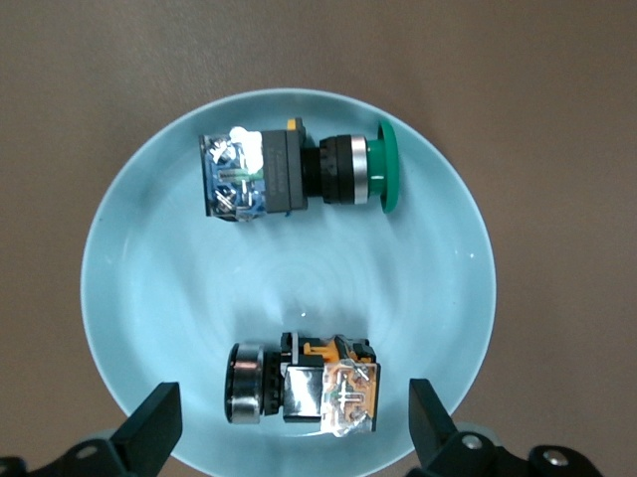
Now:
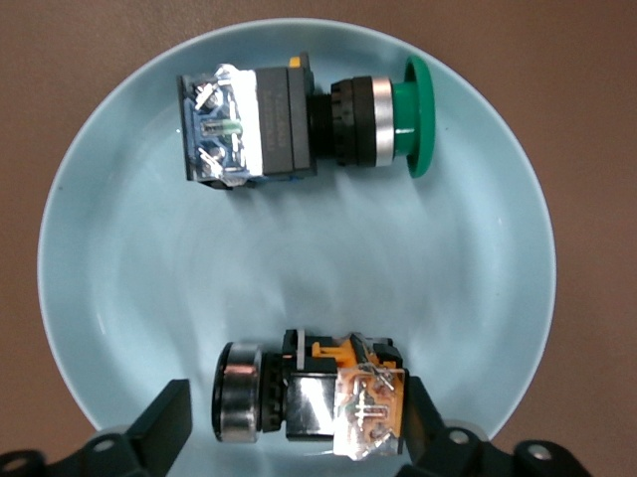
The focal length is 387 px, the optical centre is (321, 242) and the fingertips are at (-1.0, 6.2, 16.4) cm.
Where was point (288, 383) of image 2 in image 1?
[285, 375]
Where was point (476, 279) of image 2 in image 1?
[436, 291]
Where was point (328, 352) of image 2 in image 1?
[317, 350]
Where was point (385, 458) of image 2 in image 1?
[363, 435]
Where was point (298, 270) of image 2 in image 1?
[292, 284]
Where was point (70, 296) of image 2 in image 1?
[105, 303]
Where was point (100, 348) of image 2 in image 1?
[126, 345]
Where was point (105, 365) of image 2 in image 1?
[130, 358]
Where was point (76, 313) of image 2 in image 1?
[109, 317]
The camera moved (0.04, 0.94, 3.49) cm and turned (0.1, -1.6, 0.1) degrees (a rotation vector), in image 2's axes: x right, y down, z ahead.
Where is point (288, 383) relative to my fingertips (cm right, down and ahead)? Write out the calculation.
In image 1: (285, 375)
Lens distortion: small
Without the rotation = (285, 375) rotated by (-0.1, 1.6, -0.1) degrees = (296, 376)
Shift in x = 296 - 288 = 8 px, too small to triangulate
Depth: about 13.2 cm
Right of the camera = (x - centre x) * depth / focal length = (288 - 321) * 13.2 / 387 = -1.1 cm
Down from the camera = (y - centre y) * depth / focal length = (383 - 242) * 13.2 / 387 = 4.8 cm
Offset = (right, down, depth) - fingertips = (-1.1, 4.8, 13.2) - (-1.0, 6.2, 16.4) = (-0.1, -1.4, -3.2) cm
Is that point where the fingertips would close? maybe
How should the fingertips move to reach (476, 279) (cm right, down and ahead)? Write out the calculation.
In image 1: (436, 291)
Lens distortion: small
Without the rotation = (436, 291) rotated by (-0.1, 1.6, -0.1) degrees = (448, 292)
Shift in x = 448 - 476 = -28 px
Pixels from centre = 448 - 321 = 127 px
Depth = (focal length * move right - pixels from centre * move ahead) / shift = (387 * 0.04 - 127 * 3.49) / (-28) = (15.48 - 443.23) / (-28) = -427.75 / (-28) = 15.3 cm
Right of the camera = (x - centre x) * depth / focal length = (476 - 321) * 15.3 / 387 = 6.1 cm
Down from the camera = (y - centre y) * depth / focal length = (279 - 242) * 15.3 / 387 = 1.5 cm
Offset = (right, down, depth) - fingertips = (6.1, 1.5, 15.3) - (-1.0, 6.2, 16.4) = (7.1, -4.7, -1.1) cm
Is that point where the fingertips would close? no
